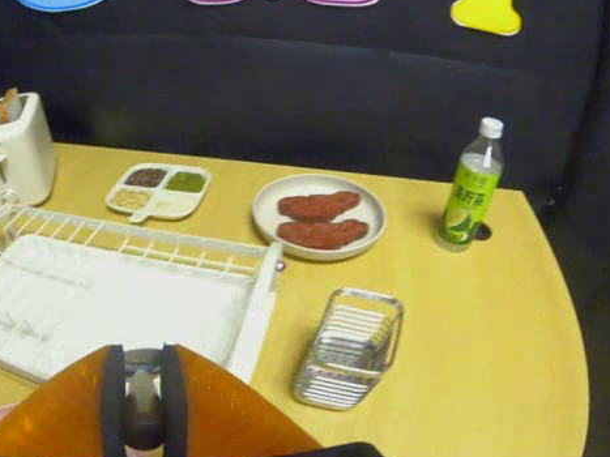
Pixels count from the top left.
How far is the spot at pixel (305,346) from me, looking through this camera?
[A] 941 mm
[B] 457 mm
B
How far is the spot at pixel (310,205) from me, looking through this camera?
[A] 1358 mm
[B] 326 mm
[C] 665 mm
C
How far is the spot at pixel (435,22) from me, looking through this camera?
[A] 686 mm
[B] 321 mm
A
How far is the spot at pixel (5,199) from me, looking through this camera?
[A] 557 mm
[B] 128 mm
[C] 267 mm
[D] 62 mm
A
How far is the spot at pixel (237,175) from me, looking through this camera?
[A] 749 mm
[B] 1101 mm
A
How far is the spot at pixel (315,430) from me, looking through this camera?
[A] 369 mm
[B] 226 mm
A
